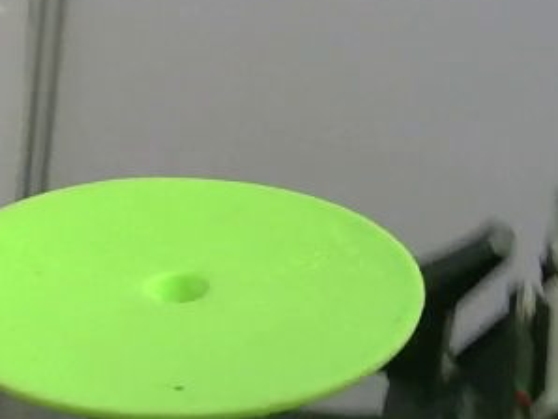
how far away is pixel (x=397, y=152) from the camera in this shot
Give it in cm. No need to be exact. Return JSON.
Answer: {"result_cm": 76}
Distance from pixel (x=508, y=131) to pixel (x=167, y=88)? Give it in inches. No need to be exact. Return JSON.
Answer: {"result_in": 14}
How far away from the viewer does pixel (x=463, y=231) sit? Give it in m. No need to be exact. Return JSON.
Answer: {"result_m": 0.76}
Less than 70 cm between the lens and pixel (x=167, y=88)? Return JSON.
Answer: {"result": false}
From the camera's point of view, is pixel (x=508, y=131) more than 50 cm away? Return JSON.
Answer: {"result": true}
